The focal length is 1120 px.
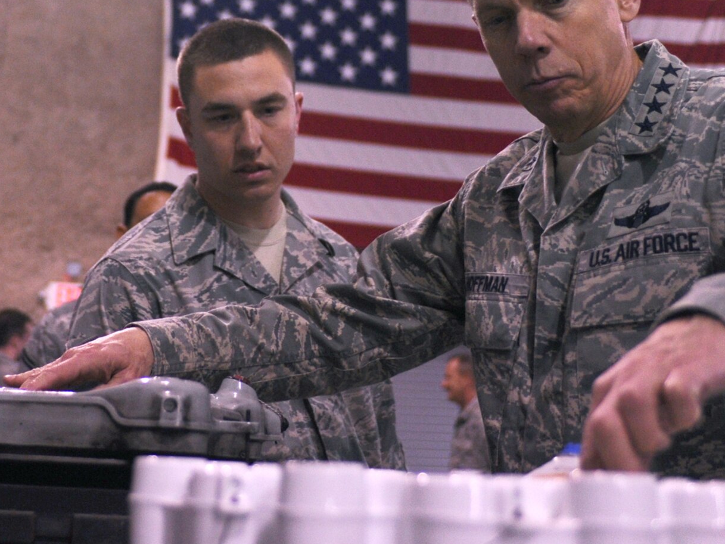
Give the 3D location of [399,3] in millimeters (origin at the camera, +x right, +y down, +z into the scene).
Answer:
(244, -1774, 7373)

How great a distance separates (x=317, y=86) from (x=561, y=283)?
5935mm

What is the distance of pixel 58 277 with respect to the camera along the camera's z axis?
8.03 m

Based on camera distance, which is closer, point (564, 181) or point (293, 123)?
point (564, 181)

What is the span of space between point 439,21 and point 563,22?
6.05 meters

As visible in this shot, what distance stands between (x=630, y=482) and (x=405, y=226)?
1053mm

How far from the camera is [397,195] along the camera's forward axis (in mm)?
6879

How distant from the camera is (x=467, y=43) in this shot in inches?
289

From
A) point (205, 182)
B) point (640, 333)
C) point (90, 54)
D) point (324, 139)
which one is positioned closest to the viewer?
point (640, 333)

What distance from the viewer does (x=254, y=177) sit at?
228 cm

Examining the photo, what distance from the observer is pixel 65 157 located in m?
8.13

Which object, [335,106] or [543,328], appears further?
[335,106]

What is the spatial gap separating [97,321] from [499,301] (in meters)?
0.86

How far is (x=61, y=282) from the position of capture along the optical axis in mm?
7614

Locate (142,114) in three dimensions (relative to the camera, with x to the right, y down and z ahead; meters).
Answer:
(-1.61, -1.16, 8.29)

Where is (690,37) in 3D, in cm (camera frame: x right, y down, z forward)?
(219, -156, 738)

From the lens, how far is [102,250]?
319 inches

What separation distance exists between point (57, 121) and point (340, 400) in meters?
6.45

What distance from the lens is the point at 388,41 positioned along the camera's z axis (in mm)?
7335

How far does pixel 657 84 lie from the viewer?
1.48m

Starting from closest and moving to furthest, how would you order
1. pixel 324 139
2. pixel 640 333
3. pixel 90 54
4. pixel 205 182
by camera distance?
pixel 640 333, pixel 205 182, pixel 324 139, pixel 90 54

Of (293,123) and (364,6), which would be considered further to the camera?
(364,6)

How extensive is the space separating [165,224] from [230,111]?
0.27 m
